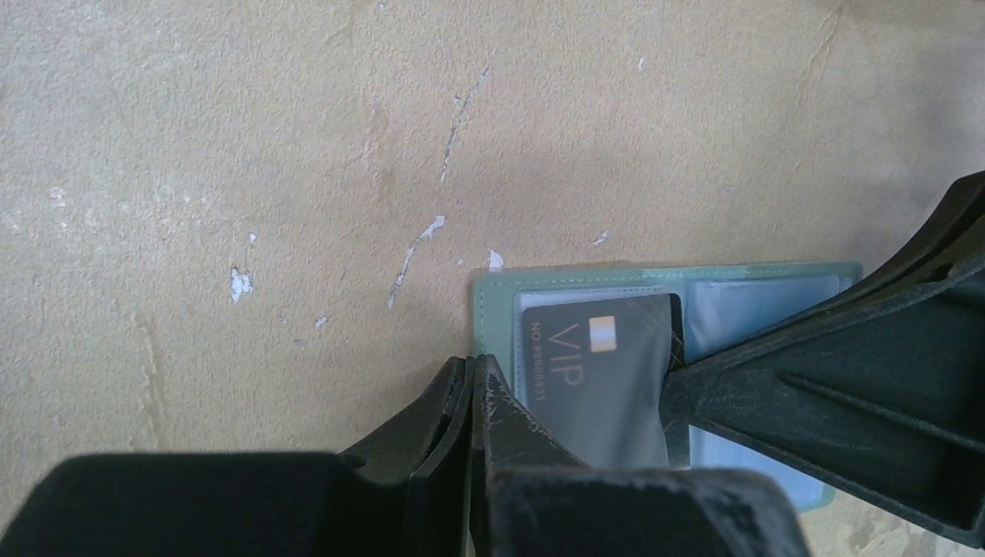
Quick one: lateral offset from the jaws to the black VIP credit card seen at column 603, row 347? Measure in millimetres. Roughly 41 mm right.
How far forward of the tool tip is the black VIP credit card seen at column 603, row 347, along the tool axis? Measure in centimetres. The black VIP credit card seen at column 603, row 347: 1.2 cm.
